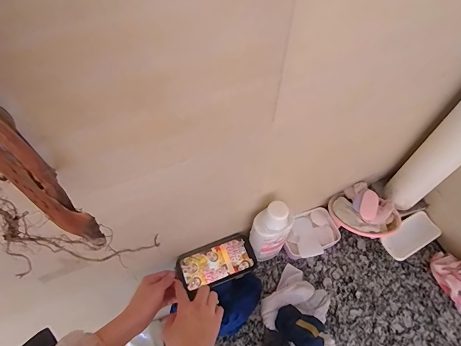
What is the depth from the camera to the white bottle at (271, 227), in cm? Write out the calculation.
Edges: (285, 203), (257, 260)
Real size across the line of sight ≈ 12.6 cm
Apparent size = √((285 - 257)² + (260 - 203)²) = 64 px
Focal length ≈ 310 px
Distance from the camera = focal length × real size / apparent size = 310 × 12.6 / 64 = 61.0 cm
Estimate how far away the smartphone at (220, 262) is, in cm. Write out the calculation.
Edges: (178, 279), (251, 245)
Real size across the line of sight ≈ 16.1 cm
Apparent size = √((251 - 178)² + (279 - 245)²) = 81 px
Distance from the camera = focal length × real size / apparent size = 310 × 16.1 / 81 = 61.6 cm
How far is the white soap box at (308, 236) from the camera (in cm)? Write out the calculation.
Edges: (283, 248), (336, 225)
Real size across the line of sight ≈ 13.1 cm
Apparent size = √((336 - 283)² + (248 - 225)²) = 58 px
Distance from the camera = focal length × real size / apparent size = 310 × 13.1 / 58 = 70.0 cm
